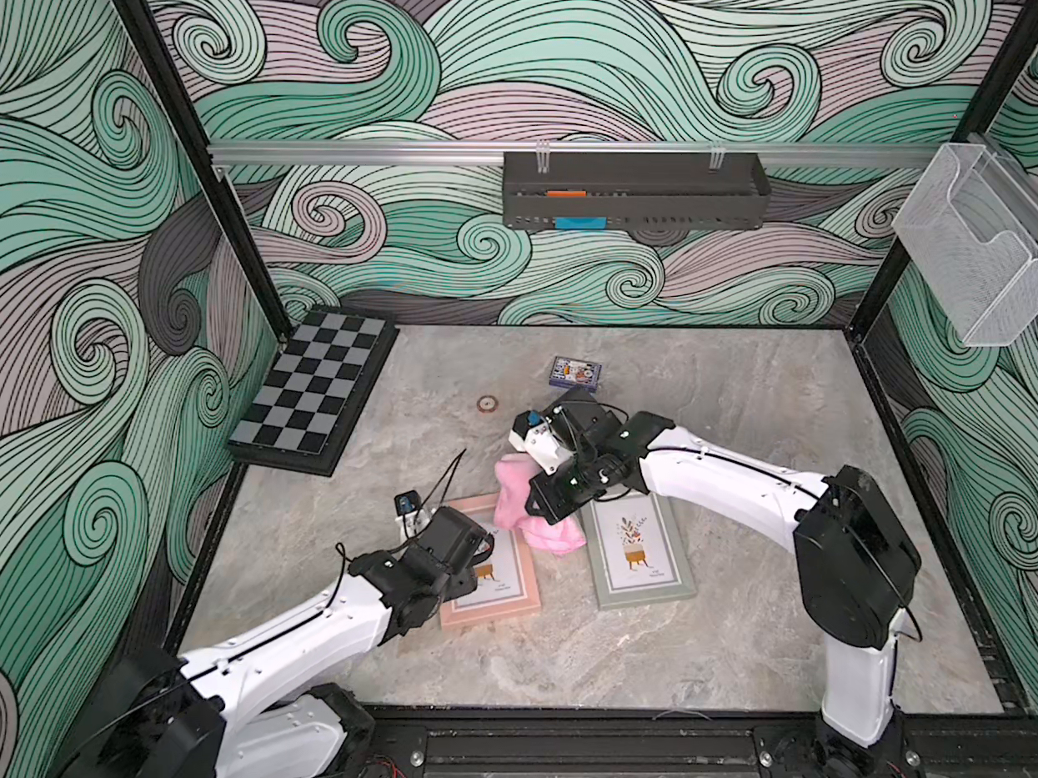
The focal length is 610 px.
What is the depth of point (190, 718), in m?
0.413
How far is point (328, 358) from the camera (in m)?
1.150
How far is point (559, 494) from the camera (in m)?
0.781
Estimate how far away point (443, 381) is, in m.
1.158
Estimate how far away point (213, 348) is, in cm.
102.9
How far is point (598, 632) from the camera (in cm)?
85.5
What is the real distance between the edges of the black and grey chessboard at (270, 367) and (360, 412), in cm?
20.5
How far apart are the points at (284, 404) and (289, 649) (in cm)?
65.6
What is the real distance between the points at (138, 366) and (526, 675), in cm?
67.9
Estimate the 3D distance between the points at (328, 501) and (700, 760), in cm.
65.5
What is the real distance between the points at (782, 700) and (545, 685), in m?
0.313
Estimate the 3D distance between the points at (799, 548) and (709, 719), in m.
0.432
